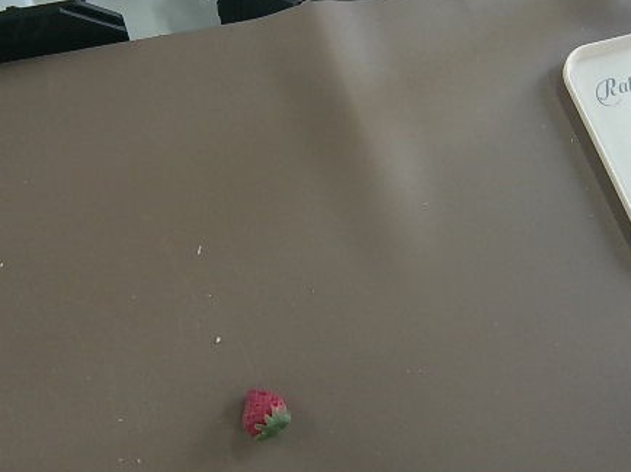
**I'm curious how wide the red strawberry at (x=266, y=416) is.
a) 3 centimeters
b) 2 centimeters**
a

